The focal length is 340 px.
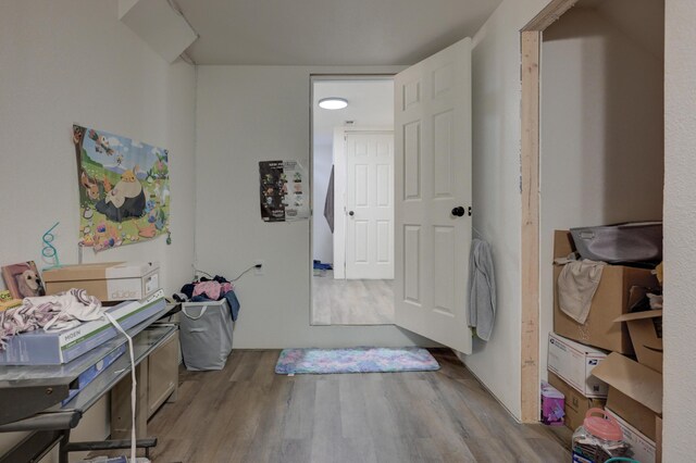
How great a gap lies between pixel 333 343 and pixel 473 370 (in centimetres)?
104

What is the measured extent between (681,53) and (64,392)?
1.73 meters

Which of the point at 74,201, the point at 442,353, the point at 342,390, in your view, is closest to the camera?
the point at 74,201

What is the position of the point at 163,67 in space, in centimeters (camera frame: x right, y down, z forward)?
(-116, -103, 213)

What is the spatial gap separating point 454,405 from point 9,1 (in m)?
2.53

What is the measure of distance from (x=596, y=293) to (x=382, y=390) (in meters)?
1.25

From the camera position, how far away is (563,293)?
5.86ft

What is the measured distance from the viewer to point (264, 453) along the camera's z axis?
149 centimetres

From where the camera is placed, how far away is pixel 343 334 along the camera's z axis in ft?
8.77

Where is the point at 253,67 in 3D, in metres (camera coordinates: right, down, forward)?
(-0.73, -1.28, 2.65)

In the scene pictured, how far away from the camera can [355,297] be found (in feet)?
13.3

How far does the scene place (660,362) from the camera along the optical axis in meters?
1.34

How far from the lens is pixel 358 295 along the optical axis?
4156 mm

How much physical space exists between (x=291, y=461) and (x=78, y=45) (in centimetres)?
196

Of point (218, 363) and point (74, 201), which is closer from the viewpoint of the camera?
point (74, 201)

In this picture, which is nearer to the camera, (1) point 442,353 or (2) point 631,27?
(2) point 631,27

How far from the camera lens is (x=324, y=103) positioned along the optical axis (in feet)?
12.2

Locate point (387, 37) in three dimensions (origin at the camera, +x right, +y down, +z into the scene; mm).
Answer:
(261, -1276, 2232)

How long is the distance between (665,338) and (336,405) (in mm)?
1483

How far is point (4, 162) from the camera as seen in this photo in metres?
1.10

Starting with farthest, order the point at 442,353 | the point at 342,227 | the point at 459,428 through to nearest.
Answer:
the point at 342,227 → the point at 442,353 → the point at 459,428

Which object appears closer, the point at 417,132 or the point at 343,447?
the point at 343,447

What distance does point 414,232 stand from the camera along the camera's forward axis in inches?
95.7
